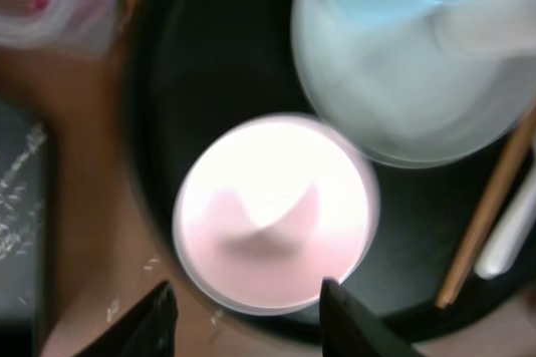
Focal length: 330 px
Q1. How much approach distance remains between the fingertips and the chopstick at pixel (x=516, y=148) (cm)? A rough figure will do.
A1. 17 centimetres

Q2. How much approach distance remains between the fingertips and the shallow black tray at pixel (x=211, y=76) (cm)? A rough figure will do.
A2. 16 centimetres

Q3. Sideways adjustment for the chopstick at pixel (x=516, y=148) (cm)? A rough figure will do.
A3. Right 21 centimetres

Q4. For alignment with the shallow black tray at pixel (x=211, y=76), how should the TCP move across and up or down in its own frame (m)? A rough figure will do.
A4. Left 0.03 metres / up 0.04 metres

